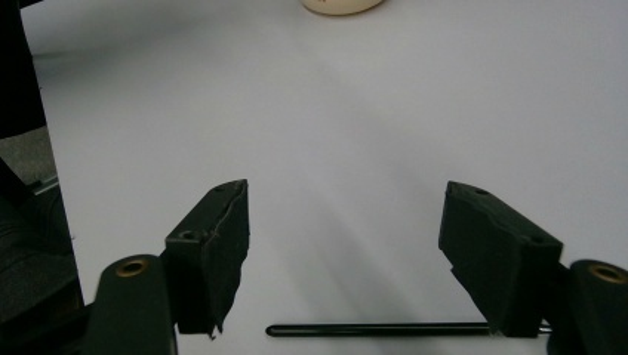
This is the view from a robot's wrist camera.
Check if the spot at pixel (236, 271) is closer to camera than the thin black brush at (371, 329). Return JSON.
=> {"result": true}
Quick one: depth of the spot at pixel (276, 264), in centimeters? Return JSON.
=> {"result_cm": 18.5}
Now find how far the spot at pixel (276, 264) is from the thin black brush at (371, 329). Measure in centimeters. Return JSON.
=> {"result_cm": 6.2}
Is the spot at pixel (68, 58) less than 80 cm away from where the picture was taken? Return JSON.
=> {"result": true}
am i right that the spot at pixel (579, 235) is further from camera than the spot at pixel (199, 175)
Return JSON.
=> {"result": false}
